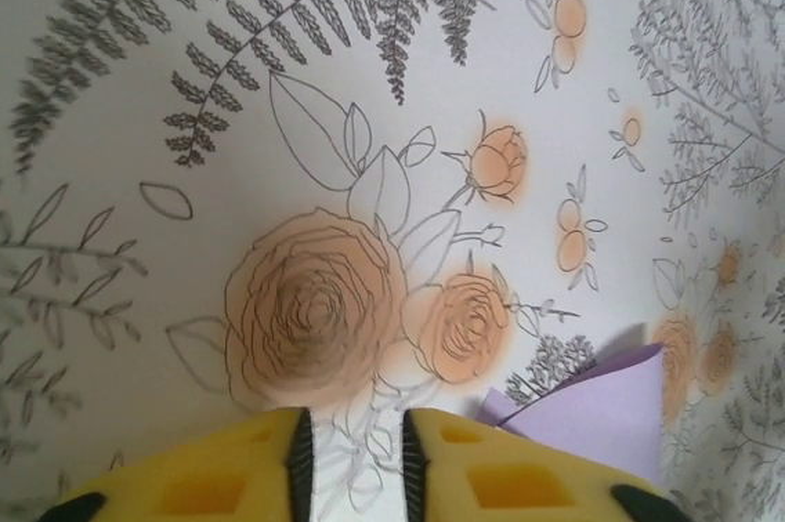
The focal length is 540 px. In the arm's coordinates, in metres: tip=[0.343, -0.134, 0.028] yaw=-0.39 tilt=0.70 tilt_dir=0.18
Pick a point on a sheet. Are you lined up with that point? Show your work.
Sheet: pixel (599, 408)
Spot straight below the gripper: (315, 405)
Error right in the image ≈ 0.098 m
Error up in the image ≈ -0.026 m
Image right, in the arm's axes = (cos(yaw), sin(yaw)) = (cos(-0.39), sin(-0.39)) = (0.925, -0.380)
Image up, in the arm's axes = (-sin(yaw), cos(yaw)) = (0.380, 0.925)
Move = error right × image right + error up × image up = 0.098 × (0.925, -0.380) + (-0.026) × (0.380, 0.925) = (0.081, -0.061) m
Goal = tip + move = (0.343, -0.134) + (0.081, -0.061) = (0.424, -0.195) m
Distance to move = √(0.081² + (-0.061)²) = 0.101 m
Lined up (within 0.02 m)? 0.101 ≥ 0.02, so no
